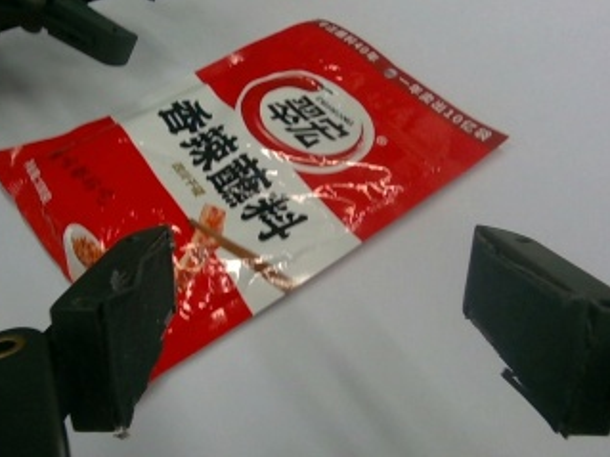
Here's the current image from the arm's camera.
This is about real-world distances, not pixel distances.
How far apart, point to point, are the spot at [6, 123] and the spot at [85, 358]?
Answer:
24.5 cm
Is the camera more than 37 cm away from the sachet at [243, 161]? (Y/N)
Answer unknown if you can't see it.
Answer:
N
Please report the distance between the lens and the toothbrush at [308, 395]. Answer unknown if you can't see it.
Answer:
unknown
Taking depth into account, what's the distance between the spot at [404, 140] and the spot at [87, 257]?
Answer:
16.5 cm
